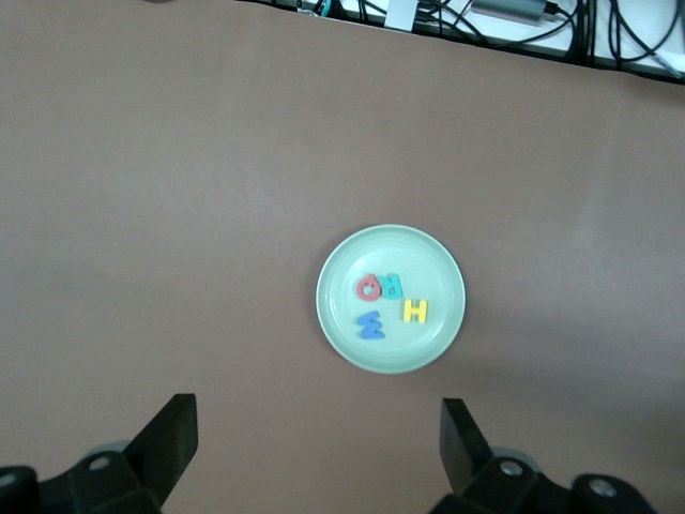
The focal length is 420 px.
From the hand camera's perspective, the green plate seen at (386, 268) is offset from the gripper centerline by 16 millimetres up.
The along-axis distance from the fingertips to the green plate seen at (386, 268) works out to 418 millimetres.
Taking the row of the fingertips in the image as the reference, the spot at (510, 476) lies below it.
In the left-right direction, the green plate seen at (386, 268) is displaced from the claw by 67 millimetres to the right.
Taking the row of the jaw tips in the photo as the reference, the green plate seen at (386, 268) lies above it.
